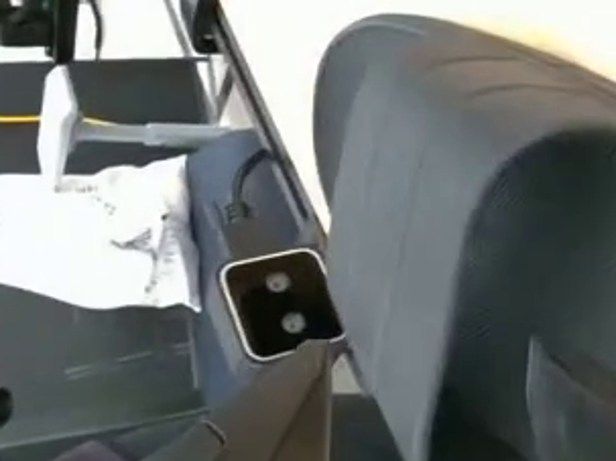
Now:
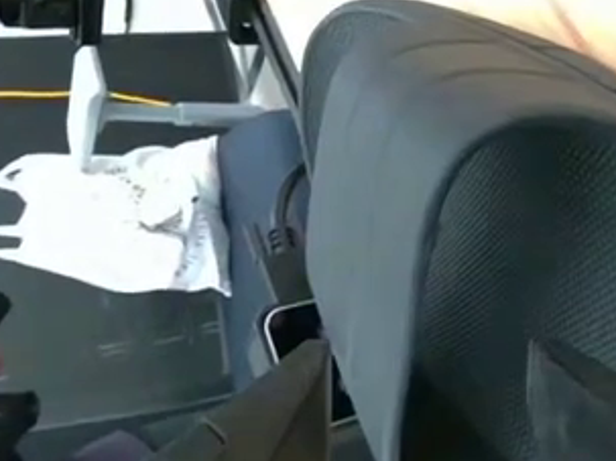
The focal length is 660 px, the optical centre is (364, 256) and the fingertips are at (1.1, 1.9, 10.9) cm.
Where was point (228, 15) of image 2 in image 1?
[193, 34]
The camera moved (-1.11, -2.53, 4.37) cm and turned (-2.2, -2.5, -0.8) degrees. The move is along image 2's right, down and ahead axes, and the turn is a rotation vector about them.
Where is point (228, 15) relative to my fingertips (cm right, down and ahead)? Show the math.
Same point in image 1: (193, 34)
Lens distortion: small, but the shift is too small to rely on once the turn is undone
Depth ≈ 31.0 cm
Right of the camera = (x - centre x) · depth / focal length = (228 - 364) · 31.0 / 660 = -6.4 cm
Down from the camera = (y - centre y) · depth / focal length = (15 - 256) · 31.0 / 660 = -11.3 cm
Offset = (right, down, depth) - fingertips = (-6.4, -11.3, 31.0) - (1.1, 1.9, 10.9) = (-7.5, -13.2, 20.1) cm
If I closed now, would that point be between the fingertips? no
